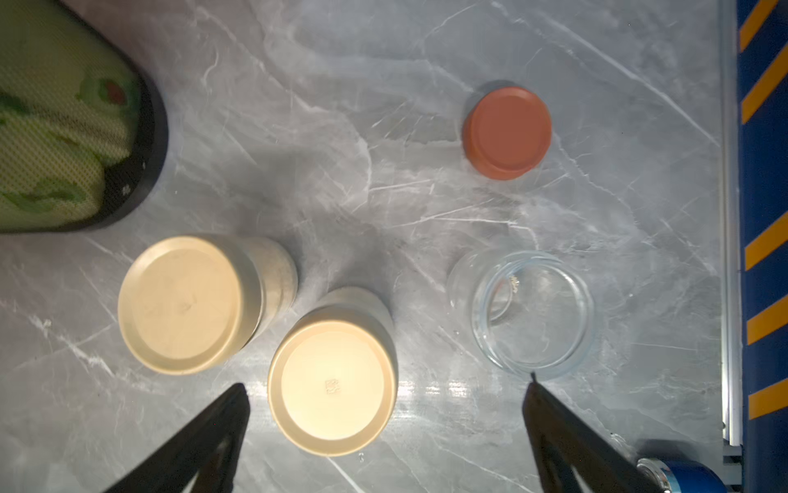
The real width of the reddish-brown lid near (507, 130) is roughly 8.0 cm.
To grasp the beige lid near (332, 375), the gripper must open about 8.1 cm.
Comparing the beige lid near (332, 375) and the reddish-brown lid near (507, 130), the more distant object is the reddish-brown lid.
